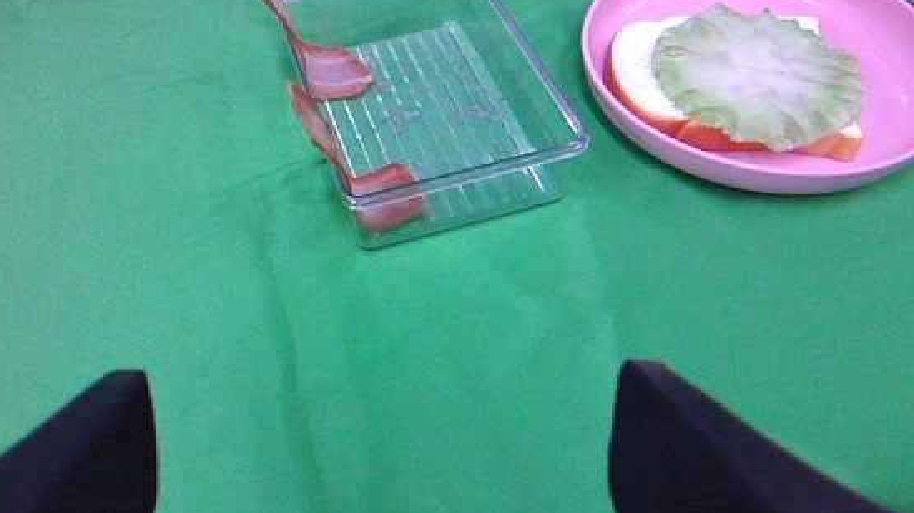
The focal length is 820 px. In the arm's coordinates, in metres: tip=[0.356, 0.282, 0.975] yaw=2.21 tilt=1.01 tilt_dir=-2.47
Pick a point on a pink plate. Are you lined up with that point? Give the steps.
Pink plate: pixel (781, 170)
Where the gripper would land if lowered vertically: below the image
Error right in the image ≈ 0.205 m
Error up in the image ≈ 0.230 m
Image right, in the arm's axes = (cos(yaw), sin(yaw)) = (cos(2.21), sin(2.21)) = (-0.597, 0.803)
Image up, in the arm's axes = (-sin(yaw), cos(yaw)) = (-0.803, -0.597)
Move = error right × image right + error up × image up = 0.205 × (-0.597, 0.803) + 0.230 × (-0.803, -0.597) = (-0.307, 0.027) m
Target = tip + move = (0.356, 0.282) + (-0.307, 0.027) = (0.049, 0.309) m
Length of the move = √((-0.307)² + 0.027²) = 0.308 m
Lined up (within 0.02 m)? 0.308 ≥ 0.02, so no
